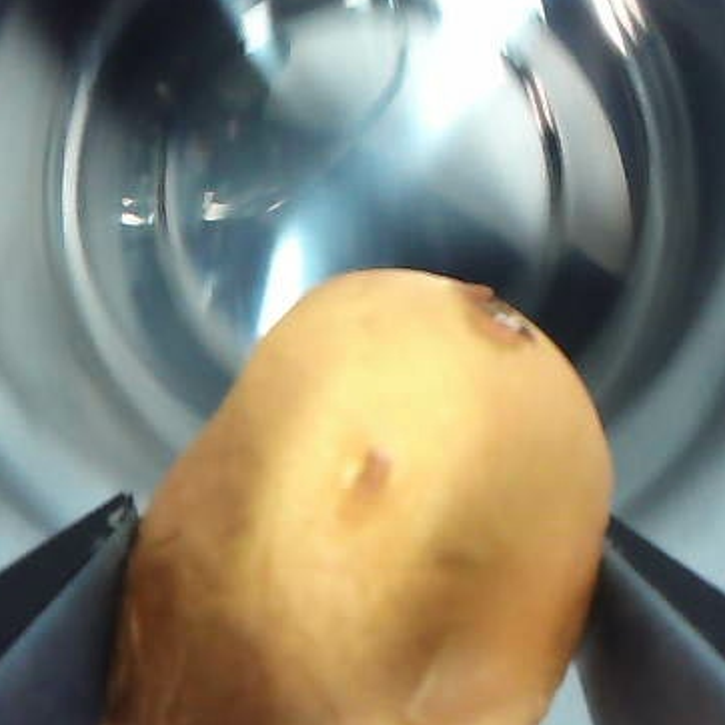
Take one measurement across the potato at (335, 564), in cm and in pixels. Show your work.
True size ≈ 5.4 cm
Edges: (140, 525), (585, 614)
Apparent size = √((585 − 140)² + (614 − 525)²) = 454 px
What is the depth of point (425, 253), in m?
0.306
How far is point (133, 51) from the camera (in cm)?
29.2
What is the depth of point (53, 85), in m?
0.281
